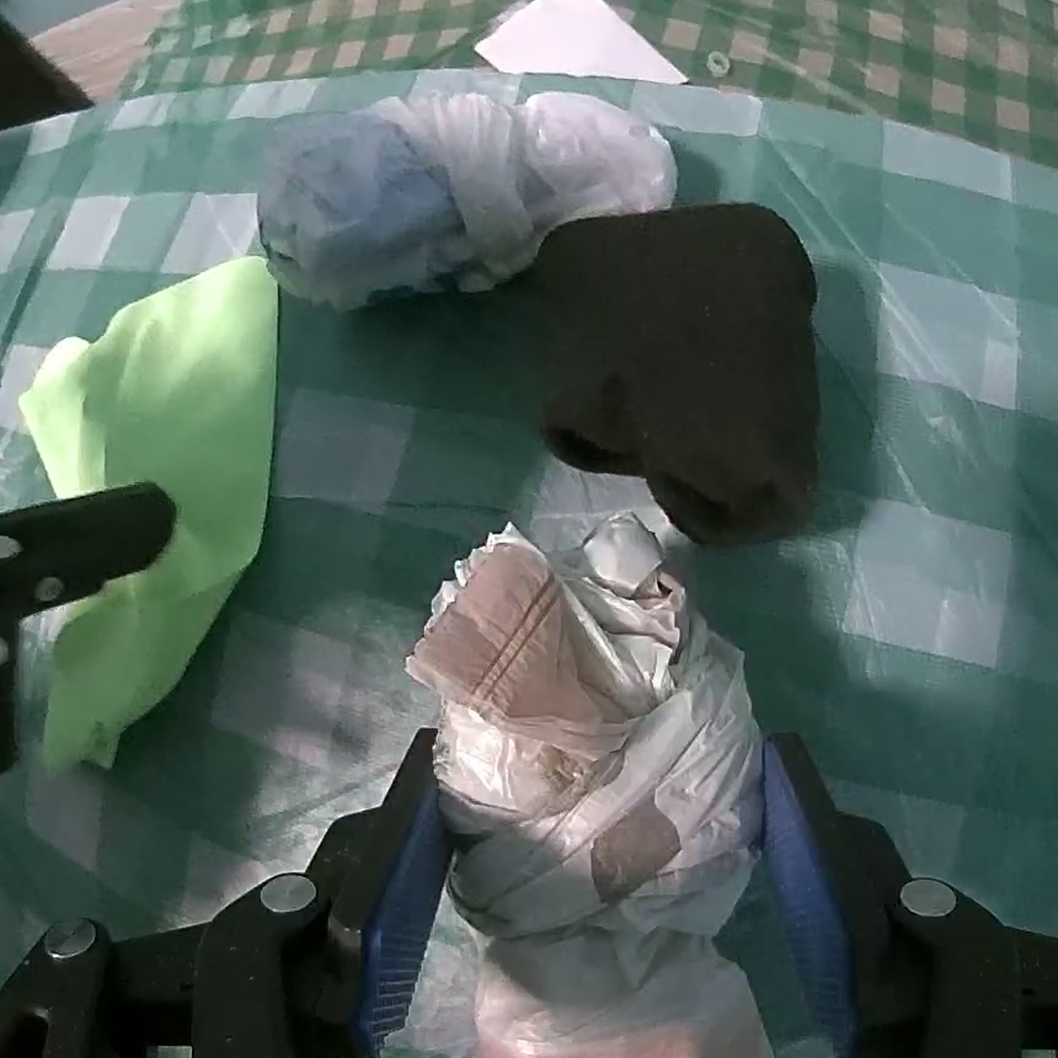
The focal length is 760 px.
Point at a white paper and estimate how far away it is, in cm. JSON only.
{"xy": [560, 33], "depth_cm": 55.0}
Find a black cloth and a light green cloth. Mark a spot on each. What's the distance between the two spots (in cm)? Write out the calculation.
Black cloth: at (676, 318), depth ≈ 11.8 cm
Light green cloth: at (170, 400), depth ≈ 17.3 cm
Difference in the image plane ≈ 12.6 cm
Depth difference = 17.3 - 11.8 = 5.5 cm
Straight-line distance = √(difference in the image plane² + depth difference²) = √(12.6² + 5.5²) = 13.7 cm
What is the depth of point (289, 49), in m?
0.630
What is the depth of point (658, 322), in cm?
11.8
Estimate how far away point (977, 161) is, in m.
0.159
